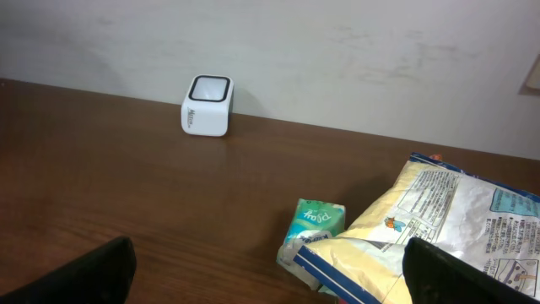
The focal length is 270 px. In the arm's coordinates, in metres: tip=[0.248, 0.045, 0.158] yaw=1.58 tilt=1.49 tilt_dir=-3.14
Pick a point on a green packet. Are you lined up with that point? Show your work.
Green packet: at (317, 224)
Going straight down, the gripper lands: below the picture
Offset right in the picture ≈ 0.056 m
Offset up in the picture ≈ 0.134 m
Picture right, in the arm's axes = (cos(yaw), sin(yaw)) = (cos(1.58), sin(1.58)) = (-0.009, 1.000)
Picture up, in the arm's axes = (-sin(yaw), cos(yaw)) = (-1.000, -0.009)
Move = offset right · picture right + offset up · picture up = 0.056 · (-0.009, 1.000) + 0.134 · (-1.000, -0.009) = (-0.135, 0.055) m
Target = tip + move = (0.248, 0.045) + (-0.135, 0.055) = (0.113, 0.100) m
Distance to move = √((-0.135)² + 0.055²) = 0.146 m
Lined up (within 0.02 m)? 0.146 ≥ 0.02, so no
